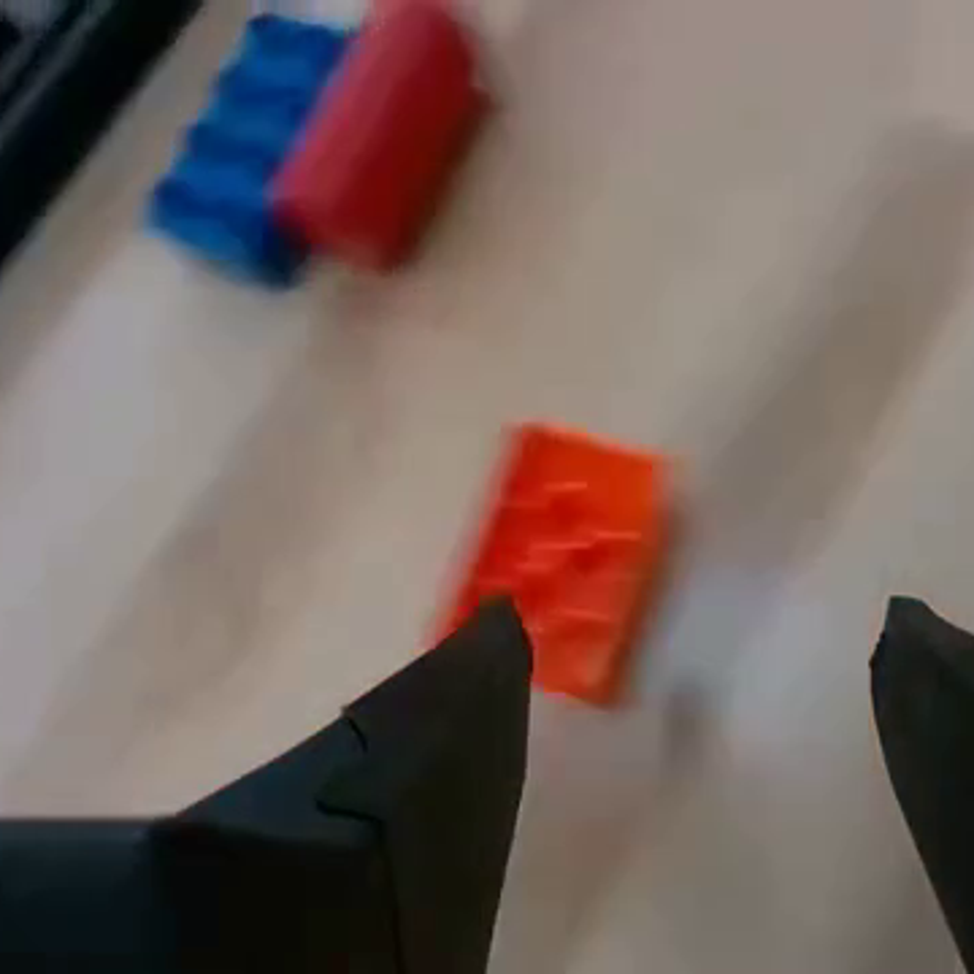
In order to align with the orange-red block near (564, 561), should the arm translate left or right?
Left, I think.
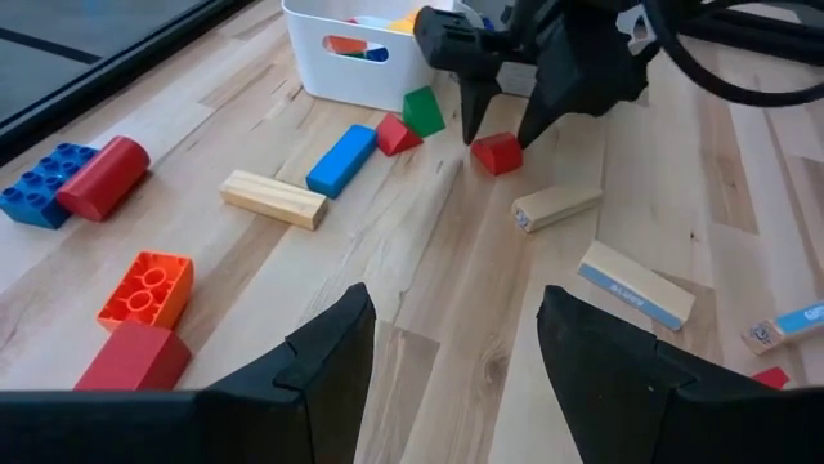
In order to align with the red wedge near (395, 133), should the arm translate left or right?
Left, I think.
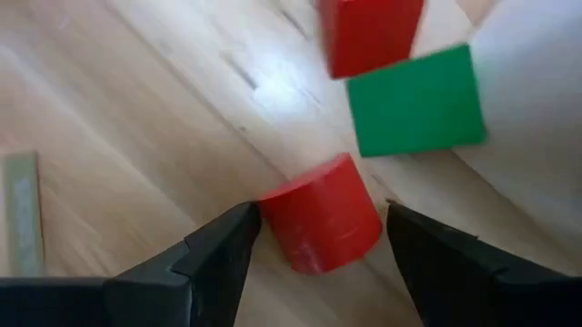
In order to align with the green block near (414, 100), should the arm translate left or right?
Right, I think.
